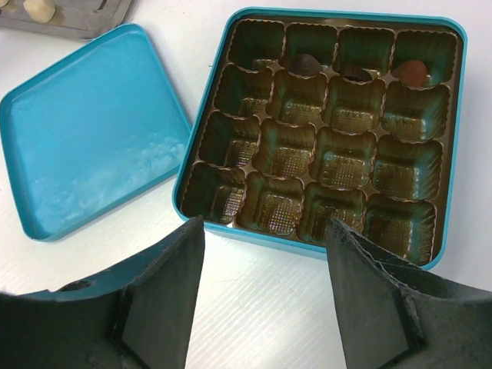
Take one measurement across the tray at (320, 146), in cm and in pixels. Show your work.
Actual size ≈ 18.1 cm
Edge pixels: (200, 108), (455, 145)
Size in pixels = √((455 − 200)² + (145 − 108)²) = 258 px
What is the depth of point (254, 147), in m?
0.283
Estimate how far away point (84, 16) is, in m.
0.386
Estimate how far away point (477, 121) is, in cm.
26.9
